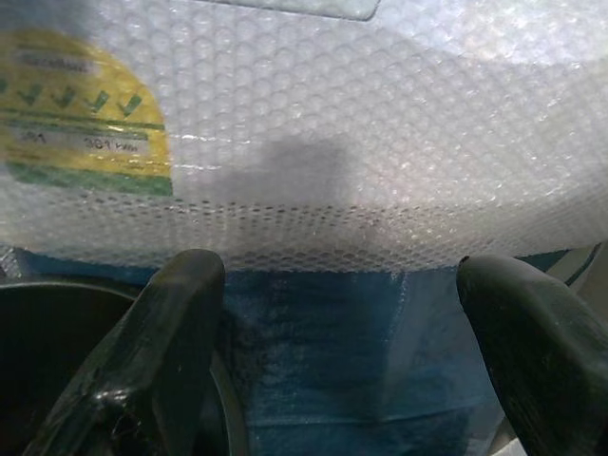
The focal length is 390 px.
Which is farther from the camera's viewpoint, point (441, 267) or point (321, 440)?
point (321, 440)

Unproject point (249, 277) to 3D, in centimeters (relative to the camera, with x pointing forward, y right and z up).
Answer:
(28.9, -4.7, -3.7)

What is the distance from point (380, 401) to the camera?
394mm

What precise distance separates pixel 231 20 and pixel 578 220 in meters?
0.285

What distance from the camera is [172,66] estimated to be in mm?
164

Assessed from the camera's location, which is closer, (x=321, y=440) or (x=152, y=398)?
(x=152, y=398)

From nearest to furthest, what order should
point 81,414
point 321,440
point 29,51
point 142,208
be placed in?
point 81,414 → point 29,51 → point 142,208 → point 321,440

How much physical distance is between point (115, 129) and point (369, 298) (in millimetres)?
221

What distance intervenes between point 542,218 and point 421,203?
0.105 m

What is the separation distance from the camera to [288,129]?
0.194 m

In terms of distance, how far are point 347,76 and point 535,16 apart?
89mm

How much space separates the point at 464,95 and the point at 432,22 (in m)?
0.043

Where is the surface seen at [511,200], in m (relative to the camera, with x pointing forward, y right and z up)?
(0.255, 0.133, 0.019)

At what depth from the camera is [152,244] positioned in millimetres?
252

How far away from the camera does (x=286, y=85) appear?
6.97 inches

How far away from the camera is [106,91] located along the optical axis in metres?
0.169

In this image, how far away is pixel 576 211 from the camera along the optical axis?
0.281m

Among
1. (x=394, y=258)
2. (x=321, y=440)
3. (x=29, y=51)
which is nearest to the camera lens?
(x=29, y=51)

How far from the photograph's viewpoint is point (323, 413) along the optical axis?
1.316 ft

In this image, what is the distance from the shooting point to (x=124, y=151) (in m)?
0.192

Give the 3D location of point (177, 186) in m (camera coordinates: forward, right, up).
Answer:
(0.212, -0.075, 0.024)

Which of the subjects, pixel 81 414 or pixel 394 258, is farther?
pixel 394 258

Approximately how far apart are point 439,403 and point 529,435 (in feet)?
1.271
